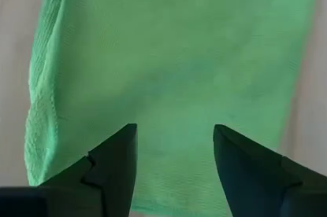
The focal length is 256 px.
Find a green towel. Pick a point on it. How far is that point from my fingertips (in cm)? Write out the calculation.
Where the fingertips would meet: pixel (176, 134), depth ≈ 11.0 cm
Green towel: pixel (174, 64), depth ≈ 18.8 cm
Forward = object depth − fingertip depth = 18.8 − 11.0 = 7.8 cm
Right of the fingertips ≈ 0.6 cm
Down from the fingertips ≈ -3.8 cm
Distance = √(forward² + right² + down²) = √(7.8² + 0.6² + (-3.8)²) = 8.7 cm
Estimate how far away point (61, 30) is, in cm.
17.3
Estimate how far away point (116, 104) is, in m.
0.18
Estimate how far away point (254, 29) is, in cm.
20.1
